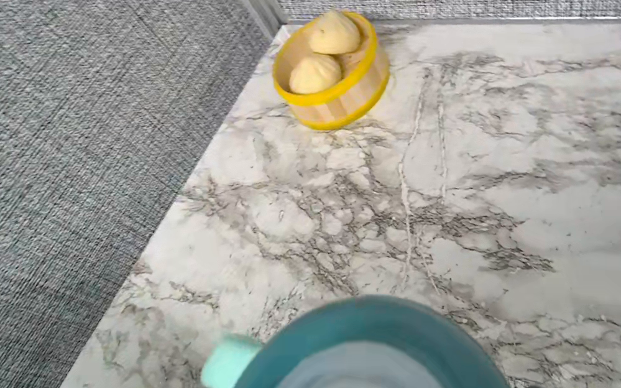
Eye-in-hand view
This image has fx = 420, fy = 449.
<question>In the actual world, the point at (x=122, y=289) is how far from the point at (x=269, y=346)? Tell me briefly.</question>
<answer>About 61.9 cm.</answer>
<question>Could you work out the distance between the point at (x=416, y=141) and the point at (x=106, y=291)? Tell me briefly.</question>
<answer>Estimated: 52.8 cm.</answer>
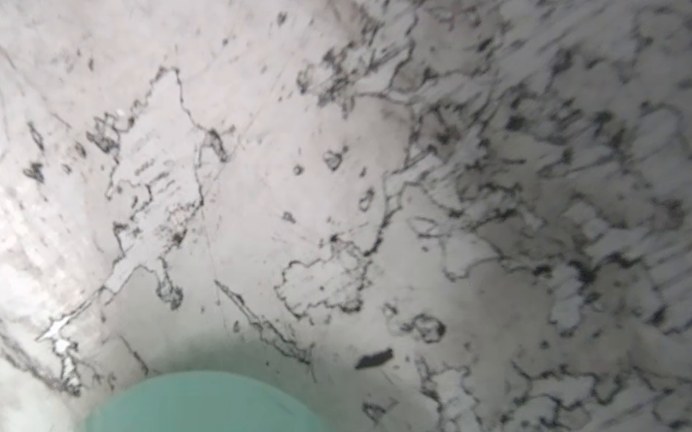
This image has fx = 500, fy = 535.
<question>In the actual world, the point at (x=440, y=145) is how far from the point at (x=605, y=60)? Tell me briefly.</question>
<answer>About 3.5 cm.</answer>
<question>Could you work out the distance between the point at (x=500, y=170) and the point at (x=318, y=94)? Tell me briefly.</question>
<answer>Estimated: 4.1 cm.</answer>
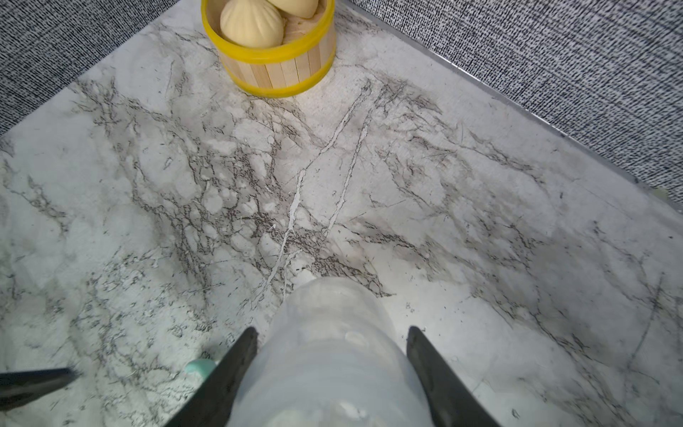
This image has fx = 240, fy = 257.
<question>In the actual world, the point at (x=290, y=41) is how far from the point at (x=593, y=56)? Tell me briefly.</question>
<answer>About 33.5 cm.</answer>
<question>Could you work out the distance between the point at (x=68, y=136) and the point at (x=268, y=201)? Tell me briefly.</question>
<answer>Estimated: 28.6 cm.</answer>
